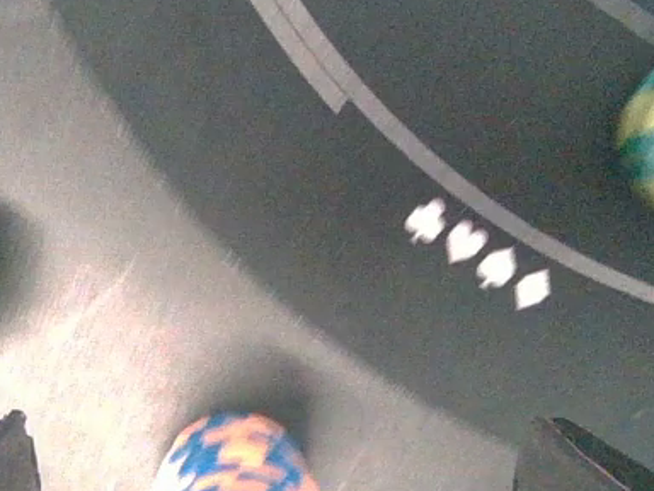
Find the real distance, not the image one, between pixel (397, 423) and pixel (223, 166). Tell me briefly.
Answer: ~81mm
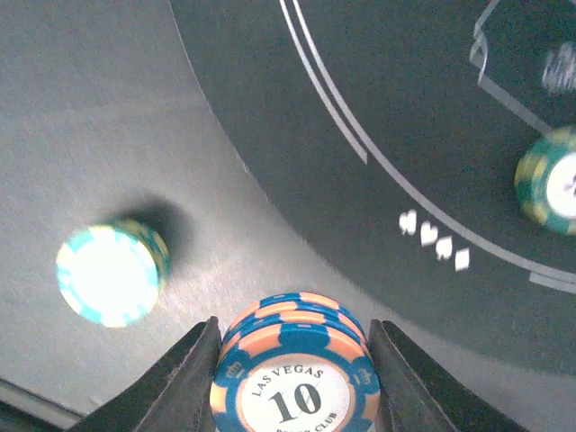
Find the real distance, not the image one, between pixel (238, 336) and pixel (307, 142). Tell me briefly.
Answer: ~100mm
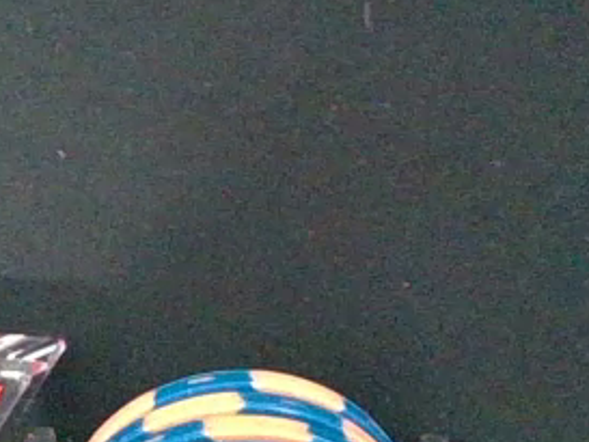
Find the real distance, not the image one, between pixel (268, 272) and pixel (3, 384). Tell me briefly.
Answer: ~31mm
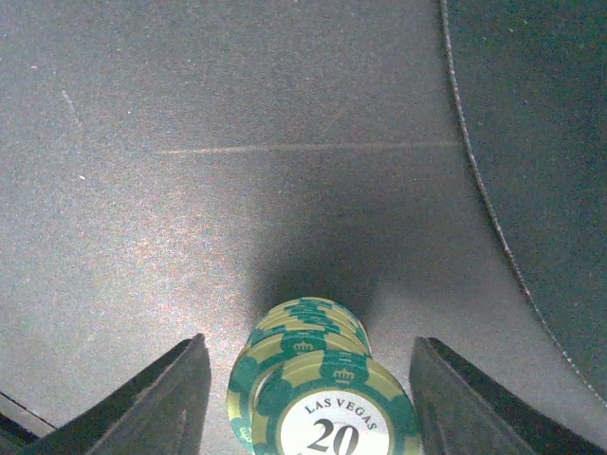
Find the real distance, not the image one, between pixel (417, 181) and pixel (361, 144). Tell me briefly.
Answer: ~21mm
